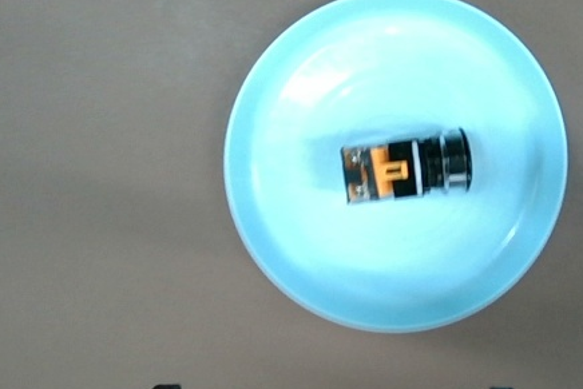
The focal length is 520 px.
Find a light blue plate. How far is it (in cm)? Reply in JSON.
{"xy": [383, 66], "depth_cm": 28.5}
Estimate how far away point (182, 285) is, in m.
0.320
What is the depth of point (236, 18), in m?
0.286
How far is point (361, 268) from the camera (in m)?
0.309
